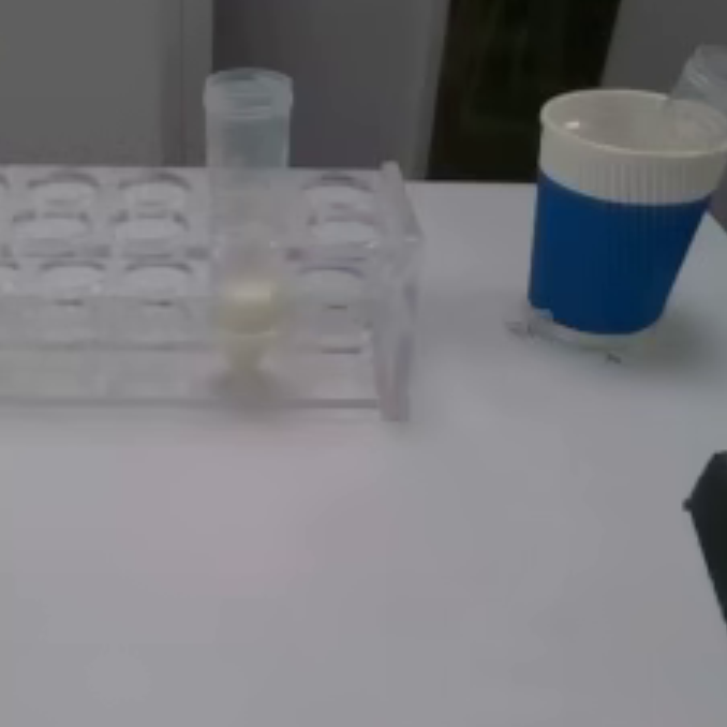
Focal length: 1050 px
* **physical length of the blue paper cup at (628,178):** 10 cm.
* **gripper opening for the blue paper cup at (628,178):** 6 cm.
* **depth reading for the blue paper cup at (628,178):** 40 cm.
